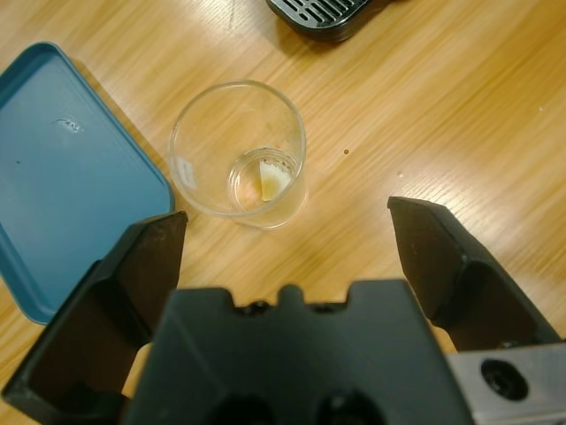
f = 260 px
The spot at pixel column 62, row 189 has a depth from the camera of 238 millimeters.
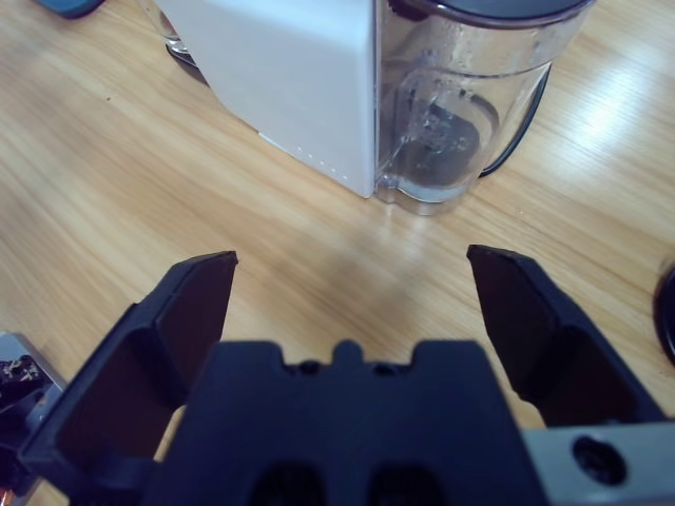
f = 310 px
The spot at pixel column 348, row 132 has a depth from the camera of 197 millimeters.
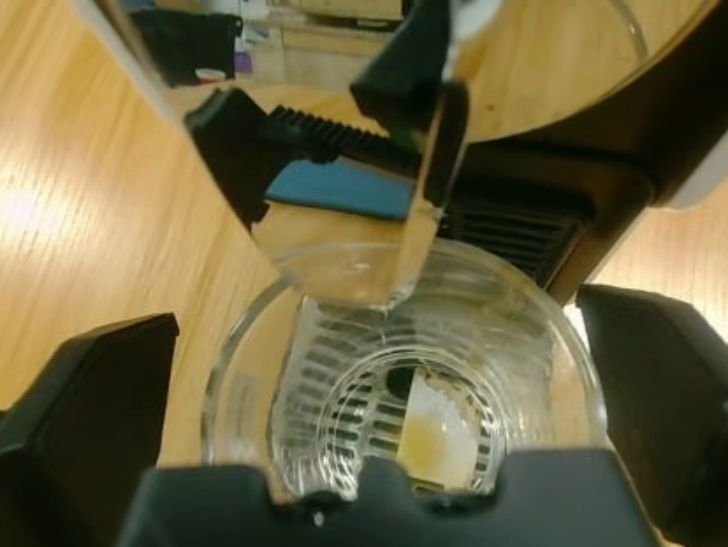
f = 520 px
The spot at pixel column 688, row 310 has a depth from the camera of 90 millimeters.
